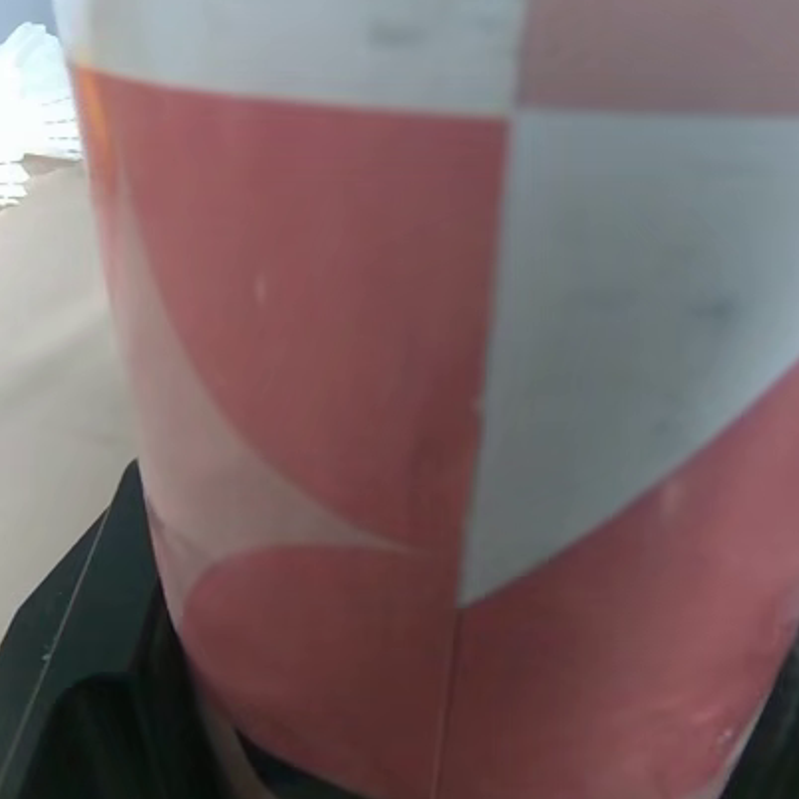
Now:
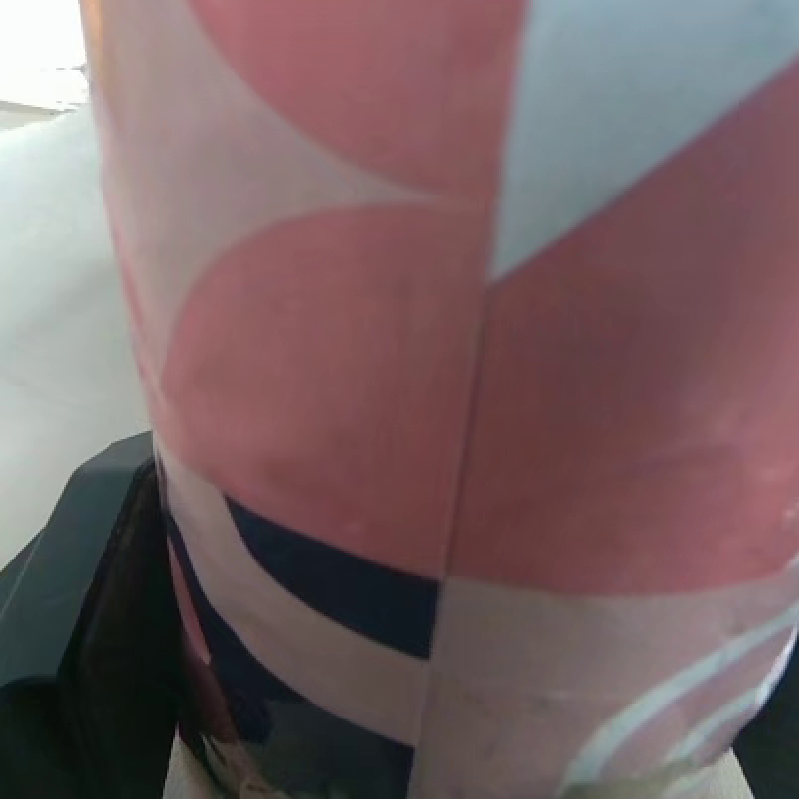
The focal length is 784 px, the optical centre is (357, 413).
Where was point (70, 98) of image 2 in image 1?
[11, 192]
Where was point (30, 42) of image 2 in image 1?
out of view
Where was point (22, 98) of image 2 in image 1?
out of view
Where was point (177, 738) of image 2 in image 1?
on the gripper
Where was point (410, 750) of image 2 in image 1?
out of view
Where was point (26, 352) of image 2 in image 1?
out of view
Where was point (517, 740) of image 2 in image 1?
out of view
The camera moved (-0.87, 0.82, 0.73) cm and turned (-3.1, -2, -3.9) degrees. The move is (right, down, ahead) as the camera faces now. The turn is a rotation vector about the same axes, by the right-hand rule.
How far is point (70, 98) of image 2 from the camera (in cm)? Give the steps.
Match in image 1: (11, 192)
Lens distortion: small
Corrected for the turn = (11, 192) rotated by (3.1, 2, 3.9) degrees = (55, 127)
Shift in y = 127 - 98 = 29 px
Pixels from centre = 127 - 413 = -286 px
Depth = (focal length * move down - pixels from centre * move ahead) / shift = (784 * 0.82 - (-286) * 0.73) / 29 = (642.88 - (-208.78)) / 29 = 851.66 / 29 = 29.4 cm
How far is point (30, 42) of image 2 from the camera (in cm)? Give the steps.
Match in image 1: out of view, so can't triangulate
Estimated depth ≈ 28.4 cm
